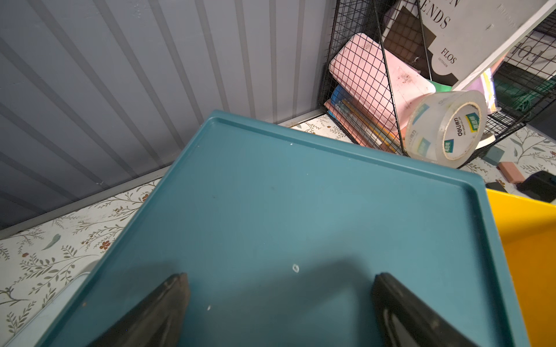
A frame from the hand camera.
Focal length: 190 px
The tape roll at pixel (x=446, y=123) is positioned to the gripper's right.
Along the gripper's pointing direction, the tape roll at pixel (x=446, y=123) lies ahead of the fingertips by 20.7 centimeters.
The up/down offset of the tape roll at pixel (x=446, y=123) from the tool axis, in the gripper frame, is 2.3 centimeters up.
